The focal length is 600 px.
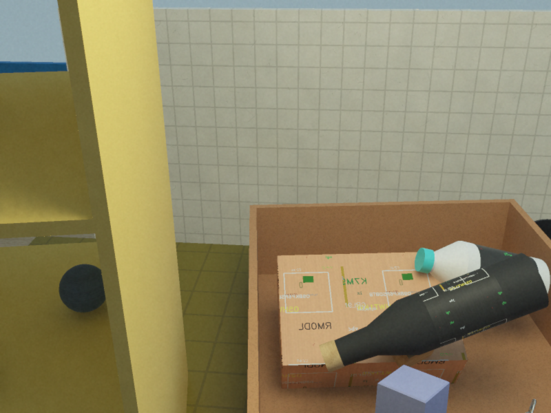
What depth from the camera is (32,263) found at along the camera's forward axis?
61.5cm

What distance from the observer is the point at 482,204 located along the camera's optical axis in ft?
2.96

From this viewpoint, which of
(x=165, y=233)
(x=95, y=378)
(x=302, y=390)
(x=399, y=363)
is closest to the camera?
(x=95, y=378)

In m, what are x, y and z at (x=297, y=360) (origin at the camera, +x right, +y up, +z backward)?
(0.025, -0.174, -0.679)

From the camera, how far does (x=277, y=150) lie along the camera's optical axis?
3.996 feet

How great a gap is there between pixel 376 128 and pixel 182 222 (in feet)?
1.52

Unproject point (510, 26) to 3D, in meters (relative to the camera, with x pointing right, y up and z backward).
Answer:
(0.415, 0.319, -1.067)

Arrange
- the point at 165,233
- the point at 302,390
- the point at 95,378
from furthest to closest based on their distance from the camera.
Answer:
1. the point at 302,390
2. the point at 165,233
3. the point at 95,378

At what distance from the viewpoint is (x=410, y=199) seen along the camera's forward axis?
1235 mm

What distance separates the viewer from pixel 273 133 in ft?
3.95

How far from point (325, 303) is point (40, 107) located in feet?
1.33

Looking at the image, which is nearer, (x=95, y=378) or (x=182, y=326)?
(x=95, y=378)

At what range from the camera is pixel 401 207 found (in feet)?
2.95

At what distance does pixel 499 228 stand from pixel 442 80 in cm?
33.5

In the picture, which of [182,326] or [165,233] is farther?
[182,326]

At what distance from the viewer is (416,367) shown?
690mm

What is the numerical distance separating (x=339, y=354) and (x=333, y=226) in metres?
0.32

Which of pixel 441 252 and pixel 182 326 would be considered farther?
pixel 441 252

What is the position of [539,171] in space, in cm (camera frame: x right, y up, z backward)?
(51.7, 6.8, -118.0)

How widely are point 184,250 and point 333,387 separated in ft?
1.31

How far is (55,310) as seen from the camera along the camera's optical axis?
54.3 cm

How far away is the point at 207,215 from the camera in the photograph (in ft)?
4.27

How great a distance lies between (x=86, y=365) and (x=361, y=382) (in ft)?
1.17
